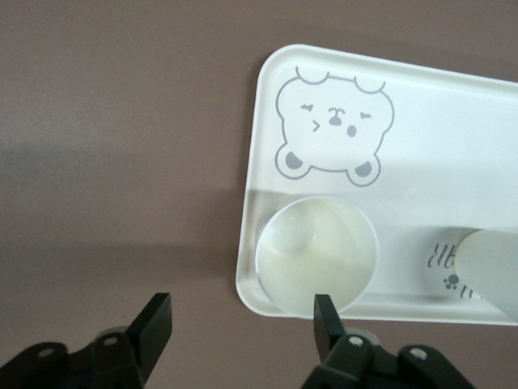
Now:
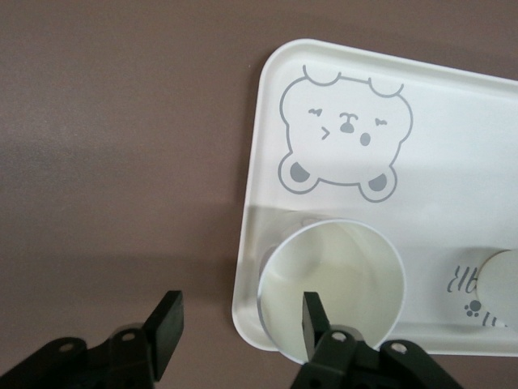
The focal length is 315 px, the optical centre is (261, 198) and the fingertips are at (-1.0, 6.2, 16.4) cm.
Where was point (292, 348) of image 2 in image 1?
[289, 307]
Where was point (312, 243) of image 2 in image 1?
[305, 222]
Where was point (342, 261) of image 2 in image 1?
[331, 237]
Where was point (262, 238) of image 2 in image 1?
[261, 218]
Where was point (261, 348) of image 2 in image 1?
[261, 313]
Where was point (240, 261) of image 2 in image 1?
[242, 238]
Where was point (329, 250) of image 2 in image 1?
[319, 228]
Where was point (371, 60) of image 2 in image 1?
[357, 62]
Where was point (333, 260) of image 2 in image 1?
[323, 238]
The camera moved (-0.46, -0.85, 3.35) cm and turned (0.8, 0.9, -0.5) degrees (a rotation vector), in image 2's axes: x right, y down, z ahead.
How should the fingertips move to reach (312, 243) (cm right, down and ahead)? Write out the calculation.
Same point in image 1: (305, 222)
Lens distortion: small
Without the rotation = (305, 222) rotated by (-0.8, -0.9, 0.5) degrees = (300, 227)
Shift in y = 227 - 243 = -16 px
Pixels from centre = 227 - 198 = 29 px
Depth = (focal length * move down - pixels from centre * move ahead) / shift = (315 * (-0.85) - 29 * 3.35) / (-16) = (-267.75 - 97.15) / (-16) = -364.9 / (-16) = 22.8 cm
Right of the camera = (x - centre x) * depth / focal length = (312 - 261) * 22.8 / 315 = 3.7 cm
Down from the camera = (y - centre y) * depth / focal length = (243 - 198) * 22.8 / 315 = 3.3 cm
Offset = (right, down, depth) - fingertips = (3.7, 3.3, 22.8) - (-1.0, 6.2, 16.4) = (4.7, -2.9, 6.4) cm
Between the fingers? no
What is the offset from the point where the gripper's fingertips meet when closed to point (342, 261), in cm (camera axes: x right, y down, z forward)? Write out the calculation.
Same point in image 1: (331, 237)
Lens distortion: small
Without the rotation = (331, 237) rotated by (-0.8, -0.9, 0.5) degrees = (326, 242)
Shift in y = 242 - 261 = -19 px
Pixels from centre = 242 - 198 = 44 px
Depth = (focal length * move down - pixels from centre * move ahead) / shift = (315 * (-0.85) - 44 * 3.35) / (-19) = (-267.75 - 147.4) / (-19) = -415.15 / (-19) = 21.8 cm
Right of the camera = (x - centre x) * depth / focal length = (342 - 261) * 21.8 / 315 = 5.6 cm
Down from the camera = (y - centre y) * depth / focal length = (261 - 198) * 21.8 / 315 = 4.4 cm
Offset = (right, down, depth) - fingertips = (5.6, 4.4, 21.8) - (-1.0, 6.2, 16.4) = (6.6, -1.8, 5.4) cm
Between the fingers? no
